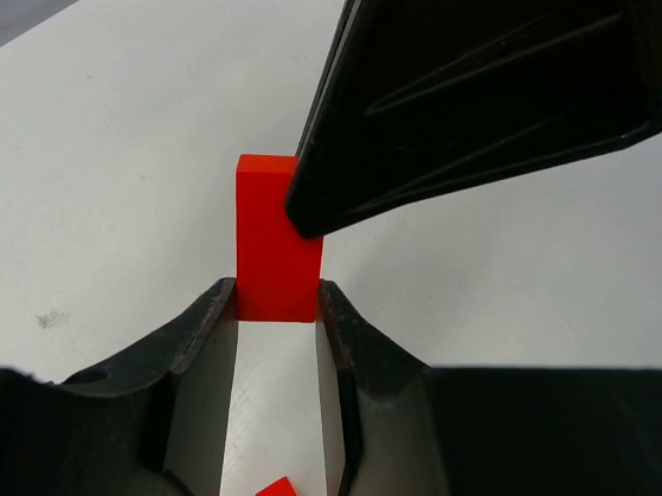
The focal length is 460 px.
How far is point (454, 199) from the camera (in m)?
0.43
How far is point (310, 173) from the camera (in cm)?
10.9
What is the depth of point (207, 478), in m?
0.11
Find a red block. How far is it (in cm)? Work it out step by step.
Location: (274, 231)
Endpoints: (278, 155), (278, 321)
Size in the image = 321 − 155 = 166 px
Actual size ≈ 5.0 cm
Distance from the camera = focal length × actual size ÷ size in the image = 460 × 5.0 ÷ 166 = 13.9 cm
